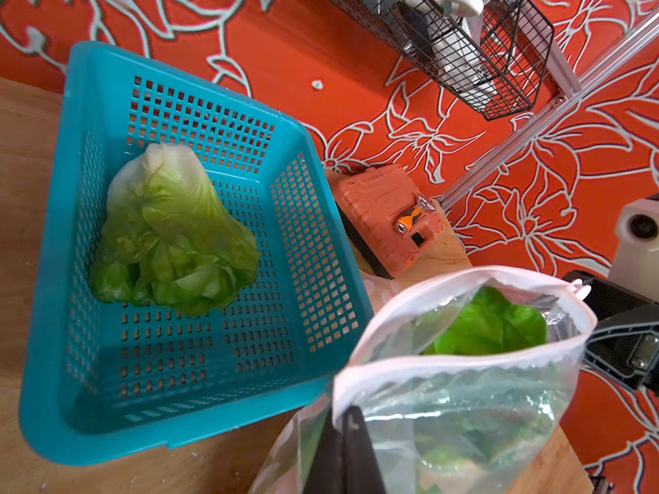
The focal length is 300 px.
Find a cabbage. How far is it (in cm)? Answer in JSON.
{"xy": [178, 255], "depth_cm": 24.6}
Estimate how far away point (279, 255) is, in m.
0.42
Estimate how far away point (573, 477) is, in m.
0.58
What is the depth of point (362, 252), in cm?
53.7
